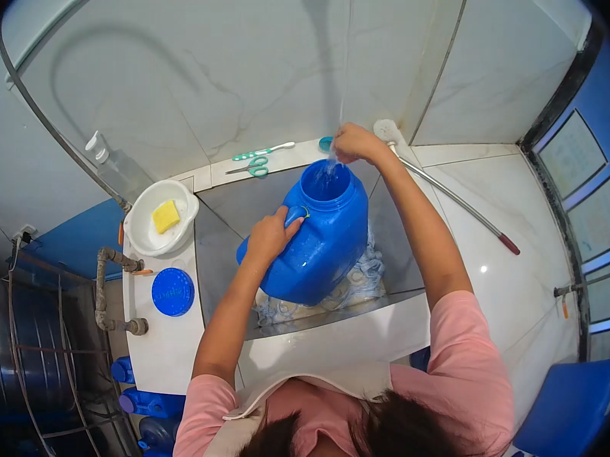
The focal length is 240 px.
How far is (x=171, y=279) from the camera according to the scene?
487 mm

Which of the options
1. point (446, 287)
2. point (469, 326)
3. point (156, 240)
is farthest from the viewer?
point (156, 240)

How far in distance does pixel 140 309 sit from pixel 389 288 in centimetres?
83.9

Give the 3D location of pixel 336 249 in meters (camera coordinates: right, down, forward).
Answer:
(0.073, 0.048, 0.534)

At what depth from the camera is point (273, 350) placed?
450mm

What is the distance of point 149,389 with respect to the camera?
384 mm

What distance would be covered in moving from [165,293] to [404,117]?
2.619 feet

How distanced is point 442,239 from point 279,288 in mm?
332

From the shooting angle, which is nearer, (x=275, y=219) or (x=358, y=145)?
(x=358, y=145)

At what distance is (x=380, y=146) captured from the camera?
0.32m

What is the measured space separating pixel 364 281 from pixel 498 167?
0.68 m

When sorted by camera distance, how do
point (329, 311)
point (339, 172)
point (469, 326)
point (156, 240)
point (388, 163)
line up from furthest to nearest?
1. point (329, 311)
2. point (156, 240)
3. point (339, 172)
4. point (388, 163)
5. point (469, 326)

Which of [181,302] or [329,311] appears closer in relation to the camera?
[181,302]

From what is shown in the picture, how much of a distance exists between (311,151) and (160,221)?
17.91 inches

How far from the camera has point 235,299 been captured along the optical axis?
0.36m

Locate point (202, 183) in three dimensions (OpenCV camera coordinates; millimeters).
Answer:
(-289, -126, 611)

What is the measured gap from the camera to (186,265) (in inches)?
20.43

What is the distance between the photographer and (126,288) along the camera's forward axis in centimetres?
49.8

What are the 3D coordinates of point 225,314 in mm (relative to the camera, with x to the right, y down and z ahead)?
(-126, 138, 344)

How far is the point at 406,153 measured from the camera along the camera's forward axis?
2.053ft

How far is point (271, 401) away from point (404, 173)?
0.36 meters

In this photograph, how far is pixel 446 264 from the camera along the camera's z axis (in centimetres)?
28.0

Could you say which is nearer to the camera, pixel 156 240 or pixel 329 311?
pixel 156 240
